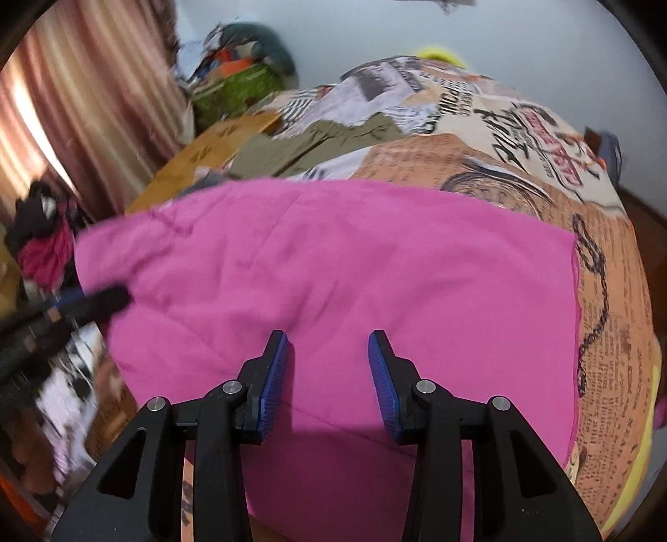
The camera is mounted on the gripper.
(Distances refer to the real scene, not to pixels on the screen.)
Operator: Kindly provide the distance between the spot at pixel (521,324) and the spot at pixel (381,353).
Robot: 3.3 inches.
Operator: How far does the camera sit from the spot at pixel (135,171)?
Robot: 45.3 inches.
Operator: Measure the spot at pixel (135,171) to the spot at pixel (144,138), straight line.
Robot: 9.0 inches.
Operator: which is nearer, the spot at pixel (218,246) or the spot at pixel (381,353)
Robot: The spot at pixel (381,353).
